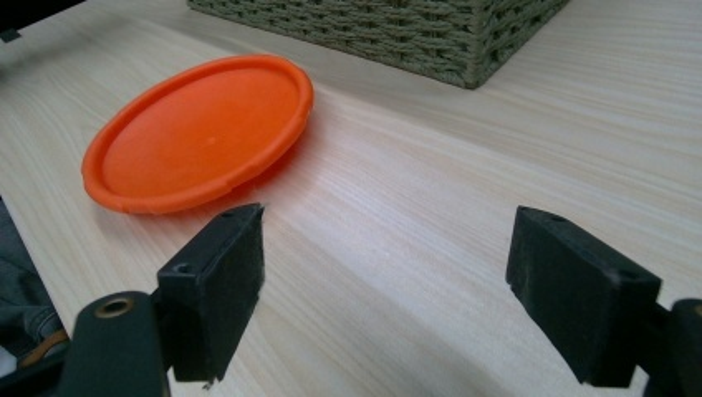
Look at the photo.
Operator: Which of pixel x=616, y=235 and pixel x=570, y=123 is the camera farther from?
Robot: pixel x=570, y=123
Operator: Which of pixel x=379, y=174 and pixel x=322, y=55 is the camera farther from?
Robot: pixel x=322, y=55
Operator: Which of pixel x=237, y=240 and pixel x=673, y=262 is the camera farther from?
Robot: pixel x=673, y=262
Operator: Checking: how far is pixel x=588, y=136 from my camera right now?
Robot: 18.7 cm
